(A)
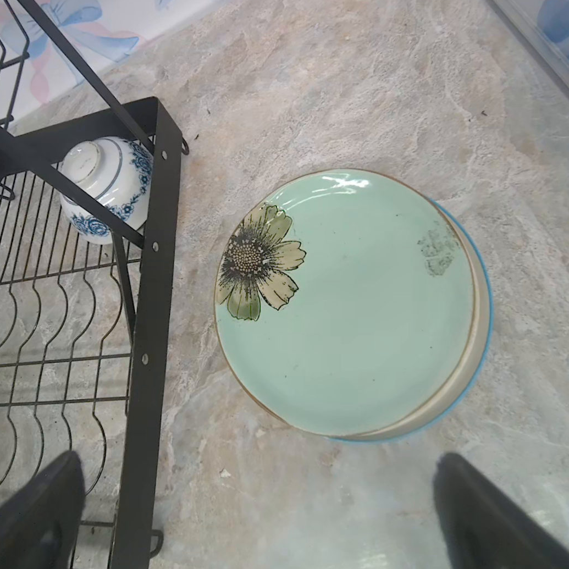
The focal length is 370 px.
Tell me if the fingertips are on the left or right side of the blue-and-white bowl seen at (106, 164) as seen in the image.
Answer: Right.
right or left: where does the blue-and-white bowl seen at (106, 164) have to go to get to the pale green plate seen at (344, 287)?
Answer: Right.
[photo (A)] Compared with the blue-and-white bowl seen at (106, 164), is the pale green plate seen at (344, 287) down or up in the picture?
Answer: Down.
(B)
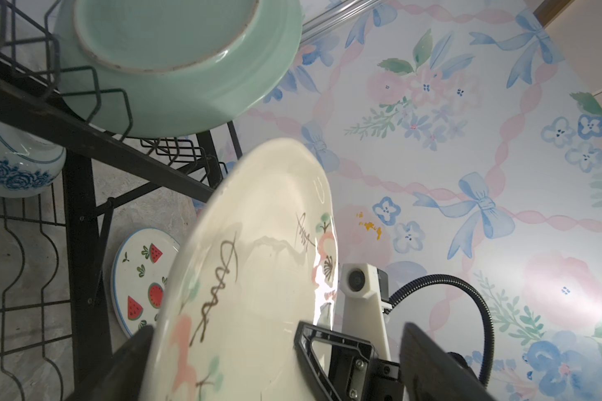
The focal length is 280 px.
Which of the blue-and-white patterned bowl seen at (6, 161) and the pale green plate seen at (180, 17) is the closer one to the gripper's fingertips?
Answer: The pale green plate.
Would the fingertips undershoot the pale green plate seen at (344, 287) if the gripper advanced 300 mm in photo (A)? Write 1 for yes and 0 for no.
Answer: 0
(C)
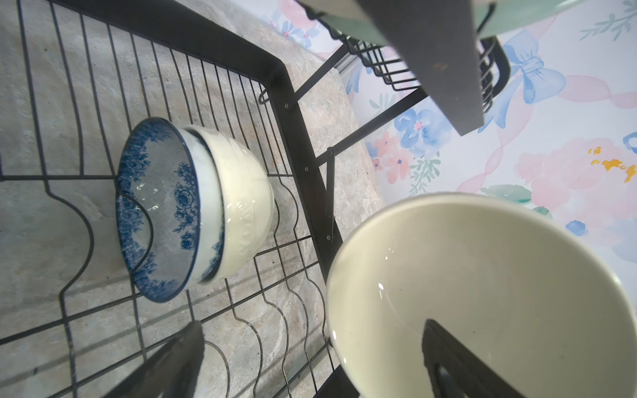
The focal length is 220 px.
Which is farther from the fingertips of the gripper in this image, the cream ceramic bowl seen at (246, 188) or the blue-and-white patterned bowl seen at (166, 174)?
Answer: The blue-and-white patterned bowl.
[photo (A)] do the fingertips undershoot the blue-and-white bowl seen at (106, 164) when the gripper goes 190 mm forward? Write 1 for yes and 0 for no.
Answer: 1
